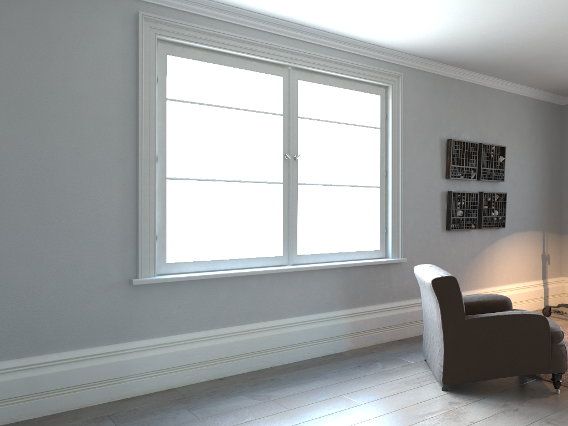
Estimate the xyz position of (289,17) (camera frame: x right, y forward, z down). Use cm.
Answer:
(4, 383, -150)

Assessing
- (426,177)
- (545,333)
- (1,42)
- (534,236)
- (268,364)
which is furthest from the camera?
(534,236)

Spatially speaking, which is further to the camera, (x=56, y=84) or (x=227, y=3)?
(x=227, y=3)

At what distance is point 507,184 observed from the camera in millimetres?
5843

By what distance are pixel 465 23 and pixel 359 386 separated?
2934mm

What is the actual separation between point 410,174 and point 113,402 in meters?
3.31

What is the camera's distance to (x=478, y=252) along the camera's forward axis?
551 cm

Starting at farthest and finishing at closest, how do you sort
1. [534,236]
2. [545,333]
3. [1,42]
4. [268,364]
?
[534,236], [268,364], [545,333], [1,42]

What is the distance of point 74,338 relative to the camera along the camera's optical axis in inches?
121

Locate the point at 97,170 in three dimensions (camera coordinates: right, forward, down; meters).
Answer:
(-1.20, 3.16, -0.26)

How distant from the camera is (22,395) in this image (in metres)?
2.87

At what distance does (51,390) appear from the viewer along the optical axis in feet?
9.75

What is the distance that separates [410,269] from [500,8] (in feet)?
7.99

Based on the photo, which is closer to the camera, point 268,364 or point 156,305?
point 156,305

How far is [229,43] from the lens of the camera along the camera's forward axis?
369 cm

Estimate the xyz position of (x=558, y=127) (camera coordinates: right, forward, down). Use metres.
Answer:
(3.64, 6.53, -1.09)

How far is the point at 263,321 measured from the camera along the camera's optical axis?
12.7 ft

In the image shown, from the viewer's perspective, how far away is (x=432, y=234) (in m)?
5.05

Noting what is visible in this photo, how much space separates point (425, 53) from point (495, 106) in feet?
4.92

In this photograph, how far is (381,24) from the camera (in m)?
3.98

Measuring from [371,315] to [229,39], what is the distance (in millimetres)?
2685

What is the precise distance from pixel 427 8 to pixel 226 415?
10.4 feet
